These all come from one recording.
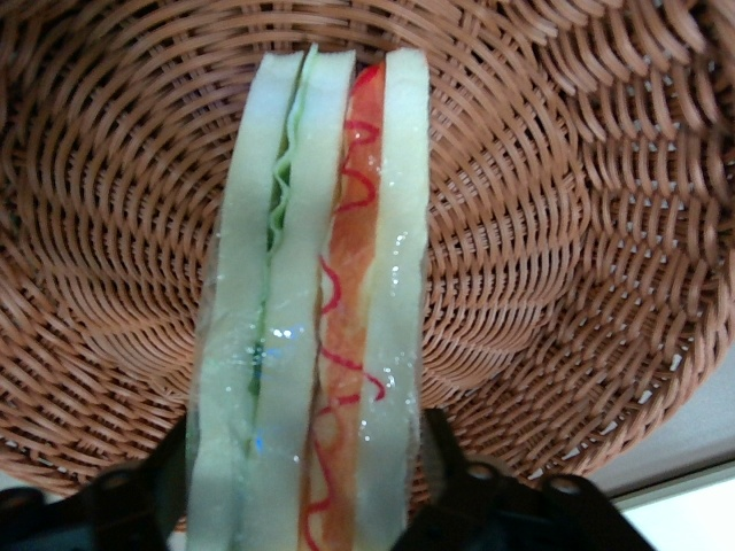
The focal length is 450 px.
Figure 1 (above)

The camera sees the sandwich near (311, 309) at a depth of 4.2 in.
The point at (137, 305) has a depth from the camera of 7.2 in.
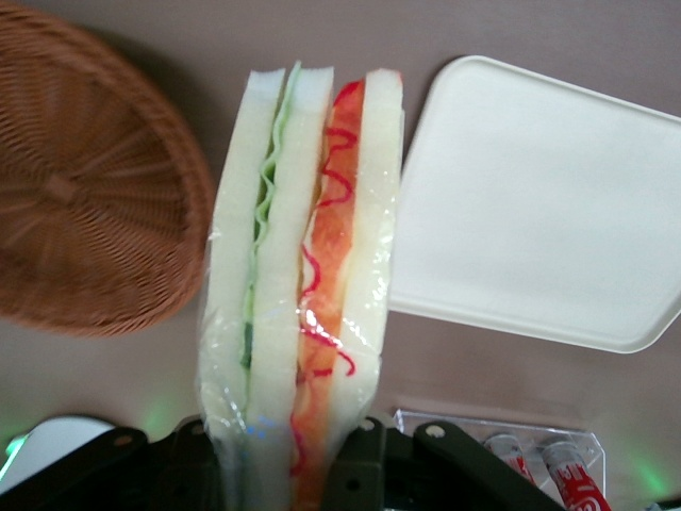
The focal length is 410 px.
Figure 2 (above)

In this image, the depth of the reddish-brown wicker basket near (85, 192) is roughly 14.9 in.
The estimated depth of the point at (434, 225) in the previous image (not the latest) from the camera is 6.3 in.
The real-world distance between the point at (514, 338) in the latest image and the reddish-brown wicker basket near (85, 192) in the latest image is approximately 19.4 in.
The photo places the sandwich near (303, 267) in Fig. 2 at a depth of 4.2 in.
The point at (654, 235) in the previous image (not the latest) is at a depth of 5.8 in.
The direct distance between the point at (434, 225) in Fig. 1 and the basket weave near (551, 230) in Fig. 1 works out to 1.8 in.
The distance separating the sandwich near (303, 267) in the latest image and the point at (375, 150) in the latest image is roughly 1.5 in.
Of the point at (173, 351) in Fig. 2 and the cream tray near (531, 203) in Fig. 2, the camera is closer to the cream tray near (531, 203) in Fig. 2.
